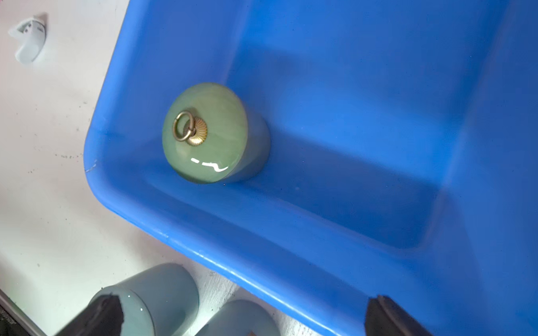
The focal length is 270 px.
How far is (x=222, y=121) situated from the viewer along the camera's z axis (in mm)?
211

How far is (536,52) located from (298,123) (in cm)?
17.7

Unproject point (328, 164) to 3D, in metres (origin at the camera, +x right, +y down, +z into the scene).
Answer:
(0.059, -0.004, 0.277)

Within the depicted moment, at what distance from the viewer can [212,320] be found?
0.822 ft

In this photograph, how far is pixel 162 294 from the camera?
0.261m

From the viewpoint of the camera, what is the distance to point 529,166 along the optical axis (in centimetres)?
16.5

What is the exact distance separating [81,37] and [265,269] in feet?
1.407

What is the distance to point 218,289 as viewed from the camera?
304 mm

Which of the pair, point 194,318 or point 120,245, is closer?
point 194,318

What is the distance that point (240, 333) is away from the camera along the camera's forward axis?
0.764 ft

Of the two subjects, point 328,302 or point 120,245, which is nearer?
point 328,302

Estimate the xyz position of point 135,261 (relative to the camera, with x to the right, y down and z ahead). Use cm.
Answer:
(-17.4, 11.2, 33.4)

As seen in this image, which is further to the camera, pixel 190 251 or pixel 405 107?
pixel 405 107

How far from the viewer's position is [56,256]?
0.370 meters

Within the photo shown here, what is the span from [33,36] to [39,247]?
0.305 m

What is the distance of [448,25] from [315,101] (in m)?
0.133

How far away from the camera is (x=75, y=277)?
359 millimetres
